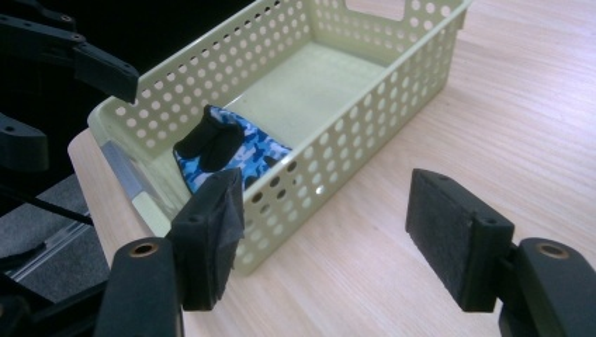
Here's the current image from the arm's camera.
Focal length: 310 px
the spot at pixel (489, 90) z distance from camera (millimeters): 282
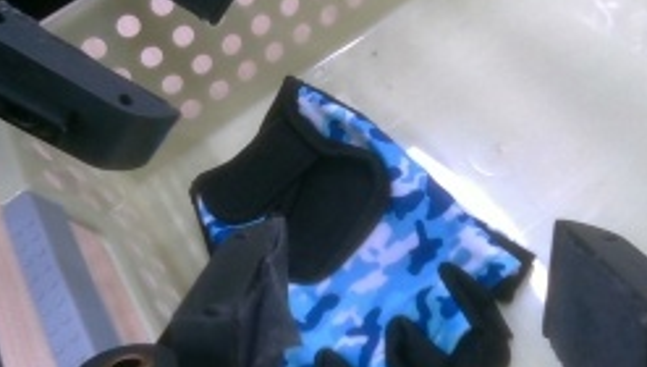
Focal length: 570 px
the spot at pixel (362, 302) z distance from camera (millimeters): 187
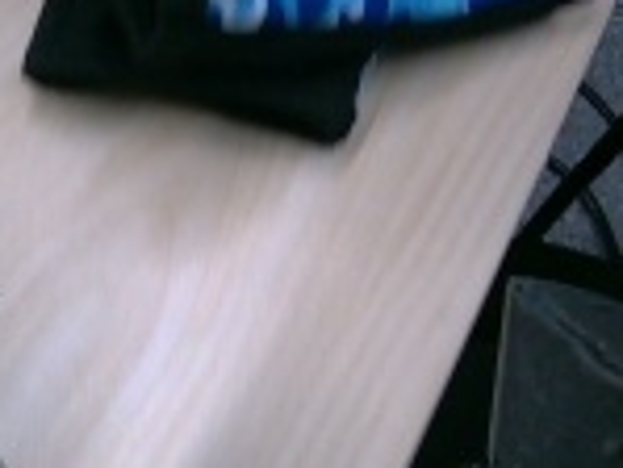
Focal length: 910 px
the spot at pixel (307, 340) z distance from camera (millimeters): 163
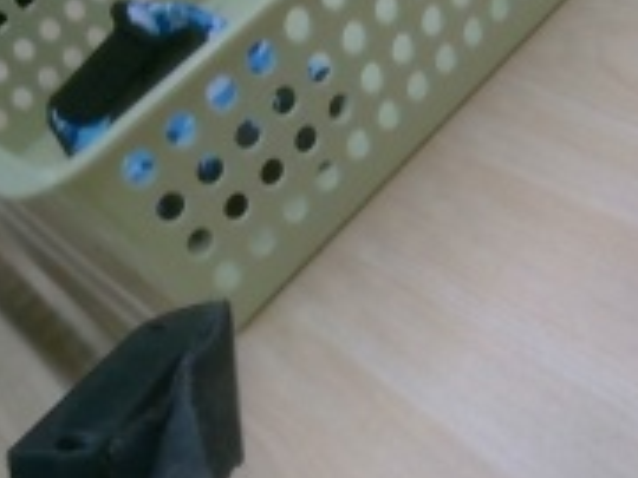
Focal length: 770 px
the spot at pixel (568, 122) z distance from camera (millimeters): 250
